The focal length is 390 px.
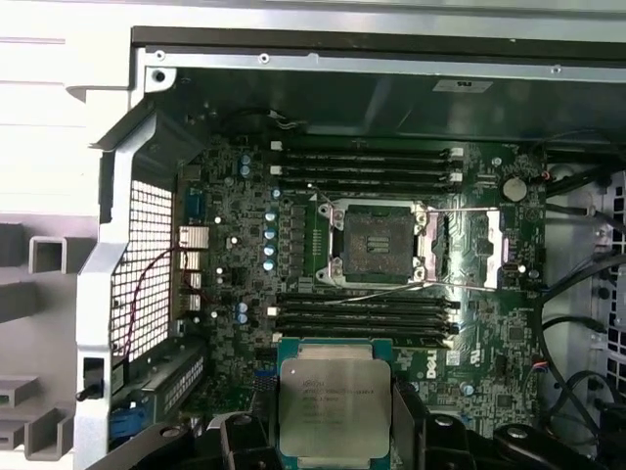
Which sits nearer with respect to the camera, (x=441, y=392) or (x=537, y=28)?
(x=537, y=28)

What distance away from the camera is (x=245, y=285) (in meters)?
0.34

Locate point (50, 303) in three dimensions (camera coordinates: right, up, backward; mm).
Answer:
(-236, -58, -348)

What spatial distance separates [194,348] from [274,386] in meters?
0.20

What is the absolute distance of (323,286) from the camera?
0.34 m

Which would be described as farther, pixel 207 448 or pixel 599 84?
pixel 599 84

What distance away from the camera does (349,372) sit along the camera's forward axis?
0.494ft

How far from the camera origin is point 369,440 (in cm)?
15.0

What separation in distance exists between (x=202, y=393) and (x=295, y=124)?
22.7 centimetres

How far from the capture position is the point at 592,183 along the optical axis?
354 millimetres

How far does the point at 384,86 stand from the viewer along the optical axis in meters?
0.21

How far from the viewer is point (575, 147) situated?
343 mm

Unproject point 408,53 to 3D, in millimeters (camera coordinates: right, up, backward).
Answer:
(47, 89, -186)

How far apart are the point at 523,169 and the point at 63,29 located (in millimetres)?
436

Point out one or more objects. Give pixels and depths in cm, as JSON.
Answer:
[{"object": "cpu", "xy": [335, 400], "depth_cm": 15.0}]

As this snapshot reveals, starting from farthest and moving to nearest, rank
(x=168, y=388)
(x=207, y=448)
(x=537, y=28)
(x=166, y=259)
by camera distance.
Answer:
(x=166, y=259), (x=168, y=388), (x=537, y=28), (x=207, y=448)

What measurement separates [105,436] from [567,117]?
0.34m

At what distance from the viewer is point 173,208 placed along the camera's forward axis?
30.6 centimetres
